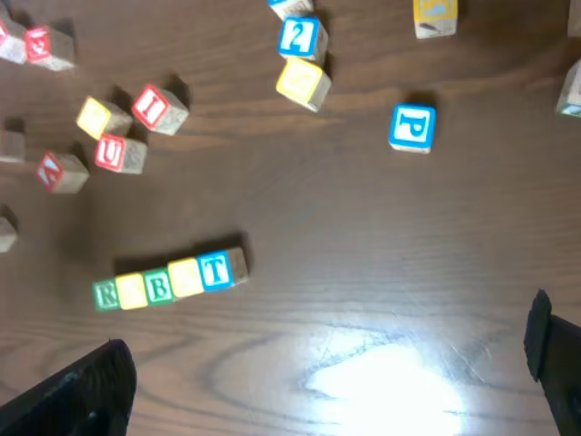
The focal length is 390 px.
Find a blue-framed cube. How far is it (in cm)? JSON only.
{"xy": [414, 119], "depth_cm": 28.6}
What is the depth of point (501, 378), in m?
0.303
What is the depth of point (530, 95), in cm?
29.1
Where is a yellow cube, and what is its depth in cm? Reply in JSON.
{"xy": [304, 84], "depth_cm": 30.9}
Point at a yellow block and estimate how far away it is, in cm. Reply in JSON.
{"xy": [128, 282], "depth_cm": 36.2}
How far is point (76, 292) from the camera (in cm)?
41.8
